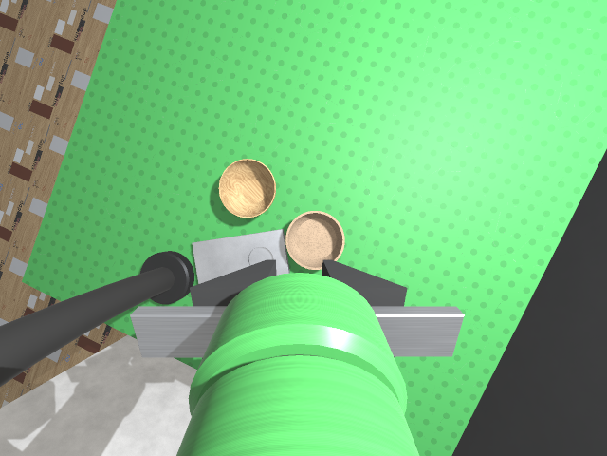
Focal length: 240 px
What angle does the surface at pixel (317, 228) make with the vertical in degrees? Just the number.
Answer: 90
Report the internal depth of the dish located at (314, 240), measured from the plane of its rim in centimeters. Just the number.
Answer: 2.7
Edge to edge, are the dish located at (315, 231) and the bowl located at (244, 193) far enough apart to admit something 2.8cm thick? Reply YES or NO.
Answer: YES
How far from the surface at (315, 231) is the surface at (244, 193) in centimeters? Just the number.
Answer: 13.6
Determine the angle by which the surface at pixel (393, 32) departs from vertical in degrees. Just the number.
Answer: 90
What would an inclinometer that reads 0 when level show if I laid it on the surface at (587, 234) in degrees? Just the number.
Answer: 90
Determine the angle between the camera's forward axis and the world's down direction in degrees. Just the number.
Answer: 6
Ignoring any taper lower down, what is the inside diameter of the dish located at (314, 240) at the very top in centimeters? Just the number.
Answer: 8.4
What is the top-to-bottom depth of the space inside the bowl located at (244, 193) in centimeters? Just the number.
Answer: 3.7
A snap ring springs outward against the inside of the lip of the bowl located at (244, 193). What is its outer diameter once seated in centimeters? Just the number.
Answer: 8.6
